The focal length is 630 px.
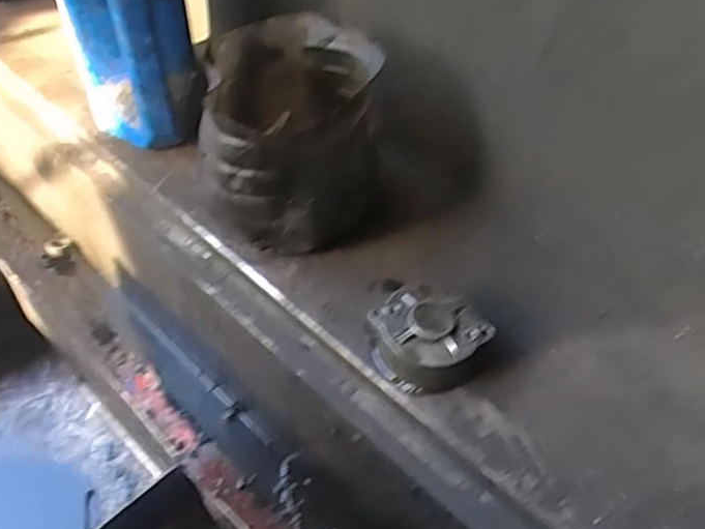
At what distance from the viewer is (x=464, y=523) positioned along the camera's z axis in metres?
0.469

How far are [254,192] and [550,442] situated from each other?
305 millimetres

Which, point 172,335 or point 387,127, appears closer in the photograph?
point 387,127

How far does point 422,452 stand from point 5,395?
475mm

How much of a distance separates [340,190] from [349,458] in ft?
0.820

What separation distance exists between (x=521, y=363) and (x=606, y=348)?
0.072 meters

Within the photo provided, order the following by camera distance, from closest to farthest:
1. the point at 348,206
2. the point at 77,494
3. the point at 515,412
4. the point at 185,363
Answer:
the point at 515,412 < the point at 348,206 < the point at 77,494 < the point at 185,363

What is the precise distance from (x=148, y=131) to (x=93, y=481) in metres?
0.363

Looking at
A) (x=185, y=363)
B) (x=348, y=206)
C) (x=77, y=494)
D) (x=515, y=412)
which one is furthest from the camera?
(x=185, y=363)

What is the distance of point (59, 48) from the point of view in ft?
2.629

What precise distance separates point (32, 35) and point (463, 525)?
82.1 cm

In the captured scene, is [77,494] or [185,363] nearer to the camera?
[77,494]

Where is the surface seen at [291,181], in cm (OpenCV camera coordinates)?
(-5.0, -6.8, 51.0)

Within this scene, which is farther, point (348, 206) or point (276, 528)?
point (276, 528)

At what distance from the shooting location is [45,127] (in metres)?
0.754

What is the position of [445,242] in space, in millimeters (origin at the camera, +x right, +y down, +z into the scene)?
(88, -21, 598)

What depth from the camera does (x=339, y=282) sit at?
0.581m

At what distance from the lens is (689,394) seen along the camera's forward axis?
50.8 centimetres

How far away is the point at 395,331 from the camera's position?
496mm

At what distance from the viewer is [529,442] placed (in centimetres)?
48.3

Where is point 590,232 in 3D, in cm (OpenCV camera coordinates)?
(21.0, -2.9, 55.9)

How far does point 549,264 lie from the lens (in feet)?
1.888

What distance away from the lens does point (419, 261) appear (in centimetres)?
59.6
